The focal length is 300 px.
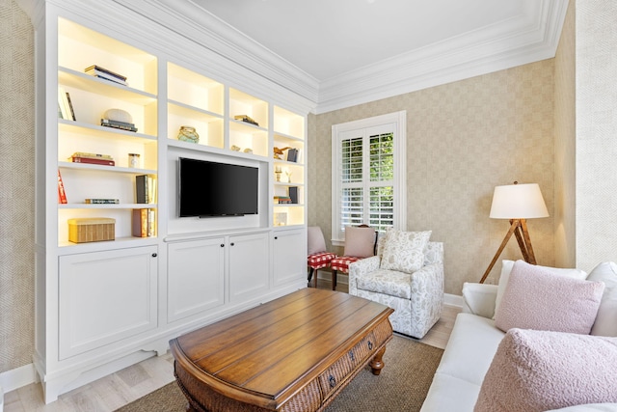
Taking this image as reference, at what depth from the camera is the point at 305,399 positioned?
1229mm

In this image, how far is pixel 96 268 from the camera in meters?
2.07

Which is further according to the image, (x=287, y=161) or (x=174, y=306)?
(x=287, y=161)

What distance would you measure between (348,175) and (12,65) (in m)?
3.49

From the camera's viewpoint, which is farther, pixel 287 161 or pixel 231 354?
pixel 287 161

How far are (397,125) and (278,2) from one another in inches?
79.4

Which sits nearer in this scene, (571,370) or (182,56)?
(571,370)

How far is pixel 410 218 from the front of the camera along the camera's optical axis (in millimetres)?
3768

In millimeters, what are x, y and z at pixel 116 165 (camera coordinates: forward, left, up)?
(2477, 1592, 335)

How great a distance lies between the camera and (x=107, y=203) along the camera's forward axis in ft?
7.25

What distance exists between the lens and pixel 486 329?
5.58 ft

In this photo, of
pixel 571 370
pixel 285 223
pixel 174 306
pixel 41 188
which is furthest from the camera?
pixel 285 223

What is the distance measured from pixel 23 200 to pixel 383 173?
3548 mm

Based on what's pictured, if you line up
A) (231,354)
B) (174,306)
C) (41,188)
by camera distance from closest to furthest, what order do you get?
(231,354), (41,188), (174,306)

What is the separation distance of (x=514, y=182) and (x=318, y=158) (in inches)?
103

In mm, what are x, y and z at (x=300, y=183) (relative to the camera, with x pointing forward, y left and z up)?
(4086, 112, 303)

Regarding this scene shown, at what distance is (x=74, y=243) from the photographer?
2.07m

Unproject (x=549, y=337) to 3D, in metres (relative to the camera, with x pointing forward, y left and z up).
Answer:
(0.67, -0.54, -0.29)

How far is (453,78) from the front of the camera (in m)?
3.44

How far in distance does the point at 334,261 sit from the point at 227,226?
137cm

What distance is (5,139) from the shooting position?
1967mm

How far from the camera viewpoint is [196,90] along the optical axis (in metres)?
3.11

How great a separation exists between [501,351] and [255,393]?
86cm
